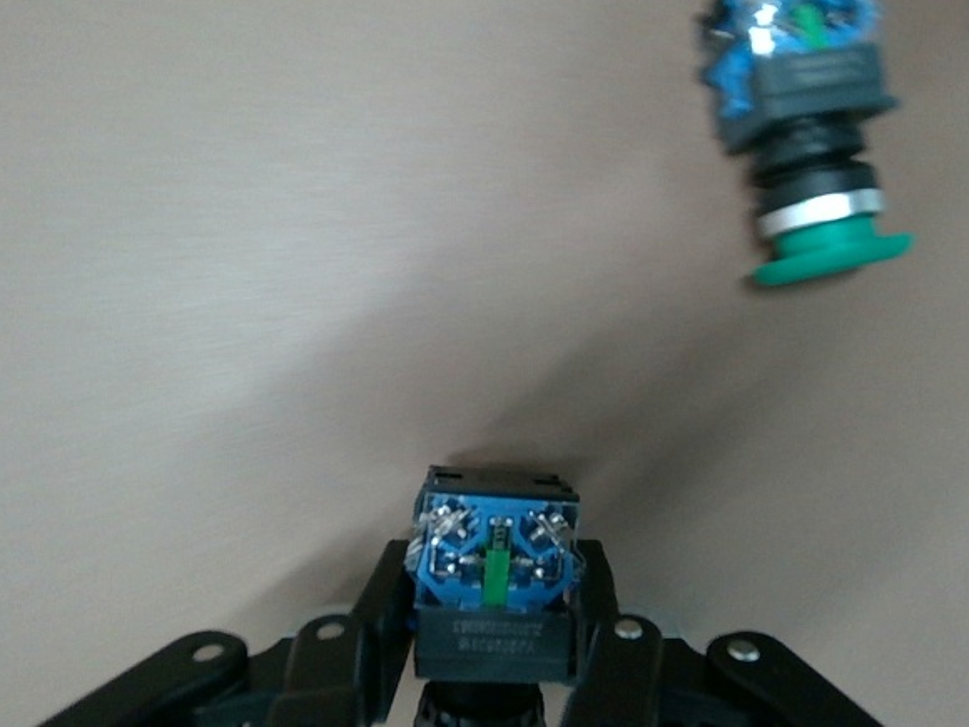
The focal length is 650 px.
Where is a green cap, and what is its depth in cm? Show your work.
Pixel: (837, 246)
Edges: (825, 222), (836, 271)
Size in pixels = sqrt((836 - 825)**2 + (271 - 222)**2) = 50 px
True size ~ 1.3 cm
Distance from the camera = focal length * true size / size in pixels = 650 * 1.3 / 50 = 16.9 cm
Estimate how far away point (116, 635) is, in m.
0.157
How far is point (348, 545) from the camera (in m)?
0.166
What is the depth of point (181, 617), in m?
0.160
